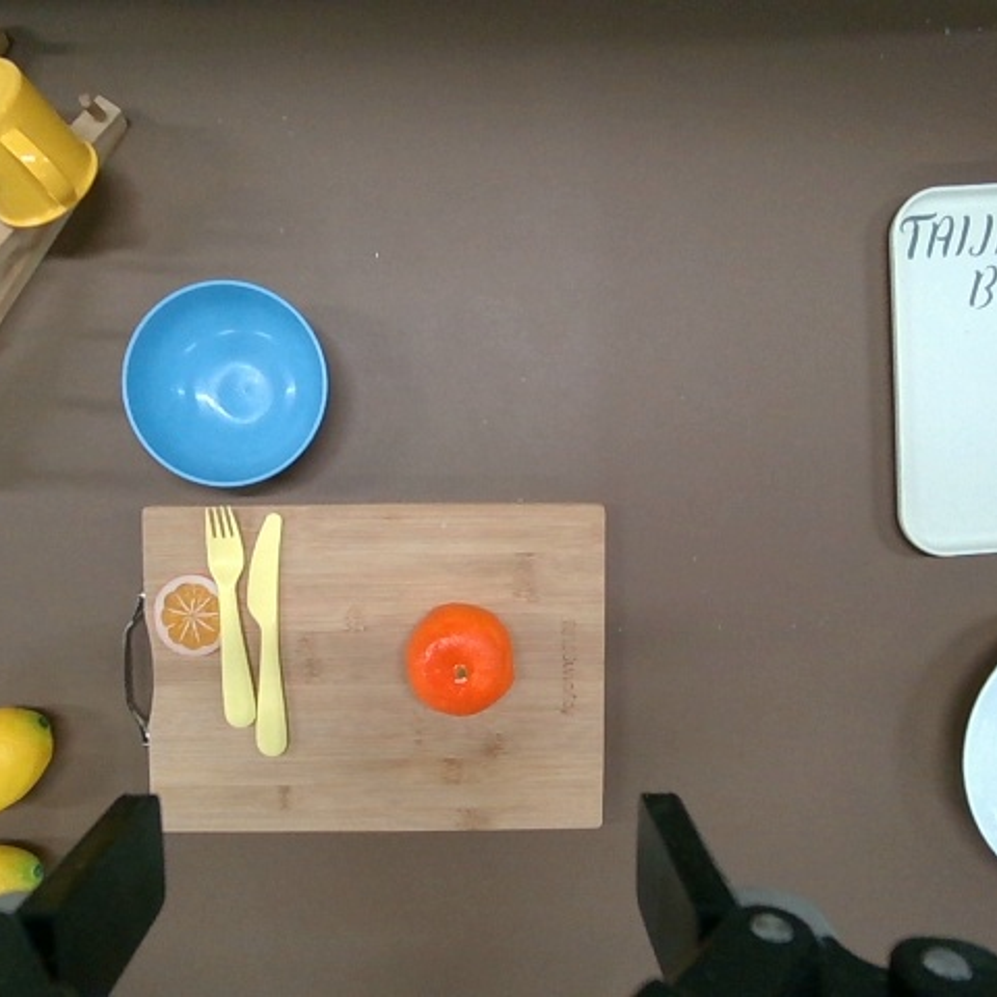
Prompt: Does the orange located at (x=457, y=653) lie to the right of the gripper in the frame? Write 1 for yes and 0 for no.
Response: 1

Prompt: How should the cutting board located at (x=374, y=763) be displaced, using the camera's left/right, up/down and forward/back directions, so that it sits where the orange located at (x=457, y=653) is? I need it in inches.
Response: 2.3 in to the right / 3.6 in up / 2.3 in back

